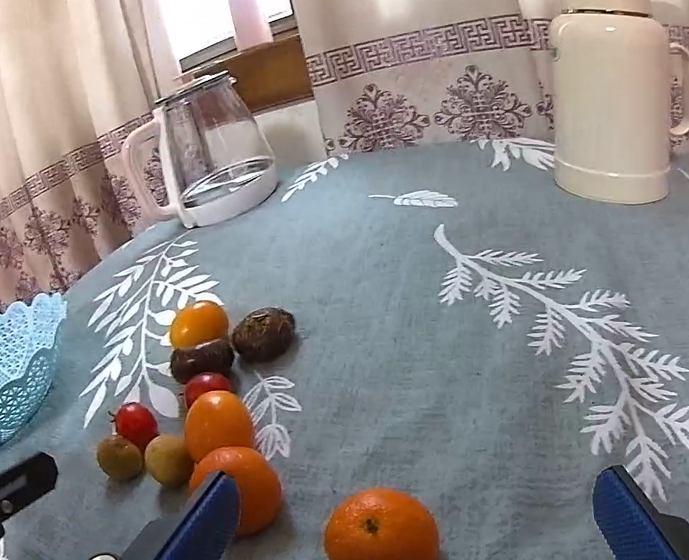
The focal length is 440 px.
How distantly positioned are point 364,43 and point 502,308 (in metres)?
0.522

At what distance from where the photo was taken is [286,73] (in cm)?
69.8

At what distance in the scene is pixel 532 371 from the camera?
205 millimetres

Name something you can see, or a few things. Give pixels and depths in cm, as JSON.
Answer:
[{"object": "lone mandarin", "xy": [381, 540], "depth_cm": 12.3}, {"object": "worktop", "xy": [490, 318], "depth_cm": 24.8}]

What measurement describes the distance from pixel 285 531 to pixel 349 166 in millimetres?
512

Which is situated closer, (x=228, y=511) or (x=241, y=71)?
(x=228, y=511)

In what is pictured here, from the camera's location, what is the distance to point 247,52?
0.697 m

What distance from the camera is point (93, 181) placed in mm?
827

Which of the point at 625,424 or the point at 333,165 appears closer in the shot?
the point at 625,424

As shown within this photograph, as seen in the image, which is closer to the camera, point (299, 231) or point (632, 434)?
point (632, 434)

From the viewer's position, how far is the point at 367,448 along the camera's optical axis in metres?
0.193

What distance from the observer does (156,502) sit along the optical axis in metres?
0.193

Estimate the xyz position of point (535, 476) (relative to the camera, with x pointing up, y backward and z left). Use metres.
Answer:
(-0.079, -0.153, -0.077)

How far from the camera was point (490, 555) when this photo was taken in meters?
0.130

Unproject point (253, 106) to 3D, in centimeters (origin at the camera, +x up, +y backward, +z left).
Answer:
(31.6, -74.9, 17.3)

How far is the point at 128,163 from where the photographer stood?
505mm

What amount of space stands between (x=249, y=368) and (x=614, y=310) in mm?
229

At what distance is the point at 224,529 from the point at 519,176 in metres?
0.448
